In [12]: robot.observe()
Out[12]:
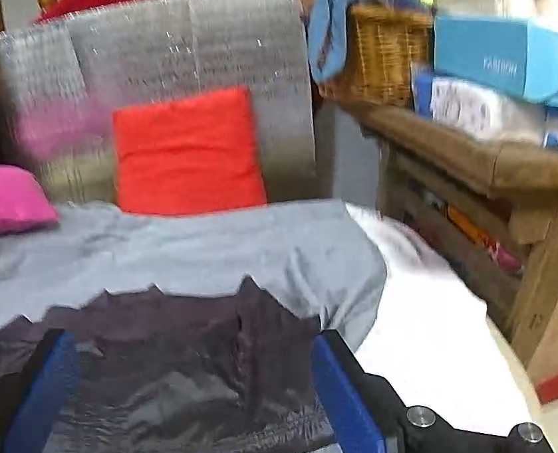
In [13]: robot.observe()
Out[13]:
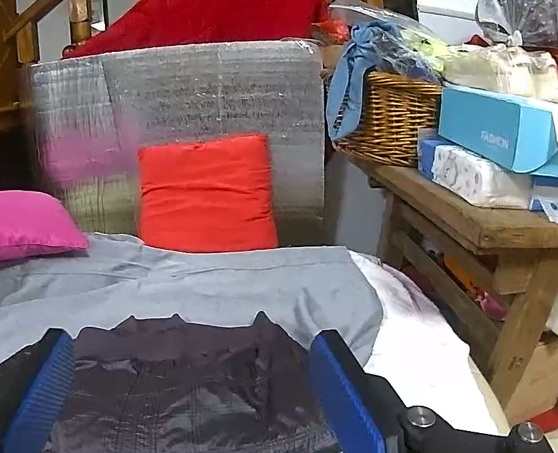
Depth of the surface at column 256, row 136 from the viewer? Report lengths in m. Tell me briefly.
I'd estimate 1.296m.
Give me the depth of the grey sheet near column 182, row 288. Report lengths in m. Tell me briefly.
Its depth is about 0.895m.
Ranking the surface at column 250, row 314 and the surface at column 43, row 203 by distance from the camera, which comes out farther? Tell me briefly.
The surface at column 43, row 203 is further away.
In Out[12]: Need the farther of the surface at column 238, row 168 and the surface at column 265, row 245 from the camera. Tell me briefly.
The more distant is the surface at column 238, row 168.
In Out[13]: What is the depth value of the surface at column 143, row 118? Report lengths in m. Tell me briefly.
Estimated at 1.237m.
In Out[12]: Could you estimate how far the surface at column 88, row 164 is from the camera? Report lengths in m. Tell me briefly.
I'd estimate 1.214m.
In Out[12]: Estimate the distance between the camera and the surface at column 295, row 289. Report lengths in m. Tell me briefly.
Depth: 0.684m.
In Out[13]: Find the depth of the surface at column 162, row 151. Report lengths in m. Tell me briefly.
It's 1.248m away.
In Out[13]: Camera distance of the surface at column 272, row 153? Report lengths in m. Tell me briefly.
Around 1.328m.
